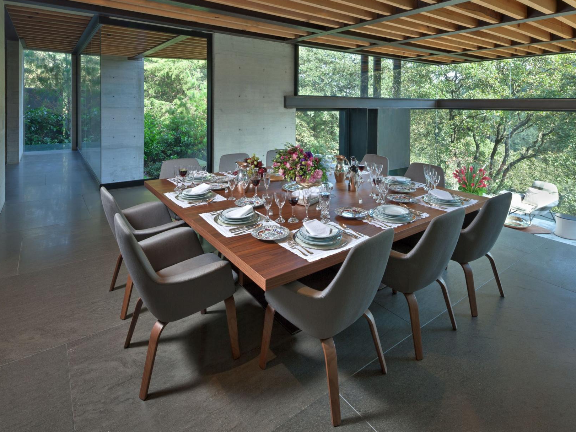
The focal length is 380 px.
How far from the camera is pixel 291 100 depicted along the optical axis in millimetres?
6624

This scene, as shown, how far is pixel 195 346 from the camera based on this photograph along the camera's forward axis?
219 centimetres

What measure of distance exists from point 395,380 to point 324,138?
6014 mm

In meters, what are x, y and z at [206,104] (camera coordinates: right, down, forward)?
(-1.30, -1.79, 6.07)

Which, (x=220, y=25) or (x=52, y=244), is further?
(x=220, y=25)

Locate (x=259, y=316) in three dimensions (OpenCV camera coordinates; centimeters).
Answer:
(-19, 67, 251)

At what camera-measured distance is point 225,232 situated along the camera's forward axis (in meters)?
2.05

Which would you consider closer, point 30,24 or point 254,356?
point 254,356

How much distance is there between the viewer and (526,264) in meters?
3.43

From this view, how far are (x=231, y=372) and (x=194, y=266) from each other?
61 centimetres

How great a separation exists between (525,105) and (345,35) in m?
3.80

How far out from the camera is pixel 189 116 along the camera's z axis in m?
6.19

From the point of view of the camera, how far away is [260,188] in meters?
3.12

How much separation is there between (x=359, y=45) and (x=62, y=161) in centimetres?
696

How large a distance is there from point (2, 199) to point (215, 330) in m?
4.25

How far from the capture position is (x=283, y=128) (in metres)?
6.79

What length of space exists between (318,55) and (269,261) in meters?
5.94

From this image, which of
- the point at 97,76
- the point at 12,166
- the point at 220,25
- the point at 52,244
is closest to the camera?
the point at 52,244

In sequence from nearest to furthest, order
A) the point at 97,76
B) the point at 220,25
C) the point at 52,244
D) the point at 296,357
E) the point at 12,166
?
the point at 296,357, the point at 52,244, the point at 220,25, the point at 97,76, the point at 12,166

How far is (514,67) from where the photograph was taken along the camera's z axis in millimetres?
7426

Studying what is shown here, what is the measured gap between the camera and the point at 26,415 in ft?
5.57

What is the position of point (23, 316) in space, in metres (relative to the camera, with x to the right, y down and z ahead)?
(-1.70, 0.64, 2.48)

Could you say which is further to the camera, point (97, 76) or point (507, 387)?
point (97, 76)
